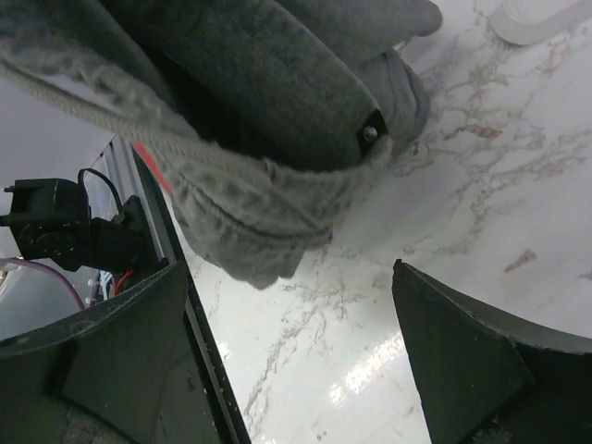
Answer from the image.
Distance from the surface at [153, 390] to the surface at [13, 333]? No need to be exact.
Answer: It comes to 72 cm.
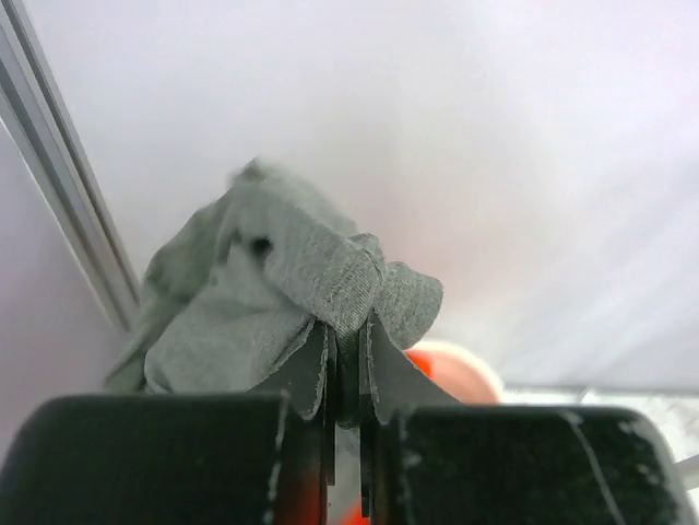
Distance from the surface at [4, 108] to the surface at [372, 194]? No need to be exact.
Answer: It comes to 28 cm.
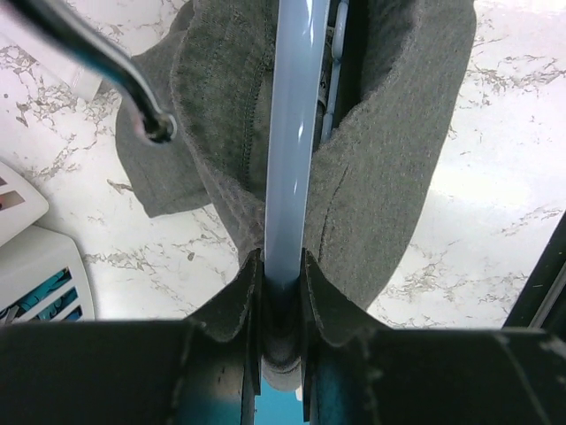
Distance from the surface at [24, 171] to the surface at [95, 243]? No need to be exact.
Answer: It comes to 10 cm.
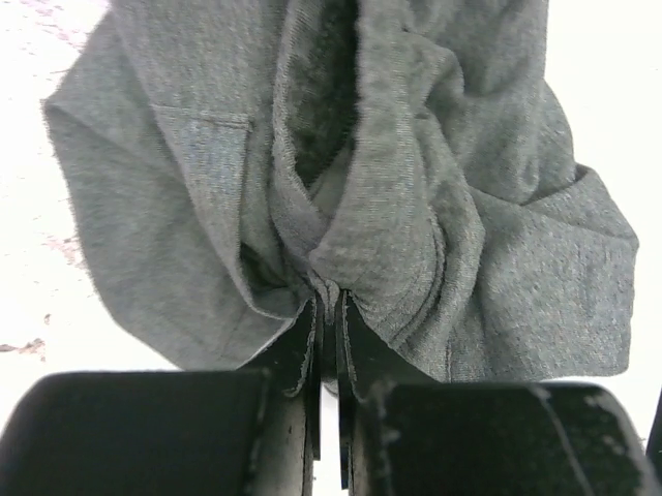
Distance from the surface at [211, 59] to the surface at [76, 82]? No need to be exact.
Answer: It comes to 5 cm.
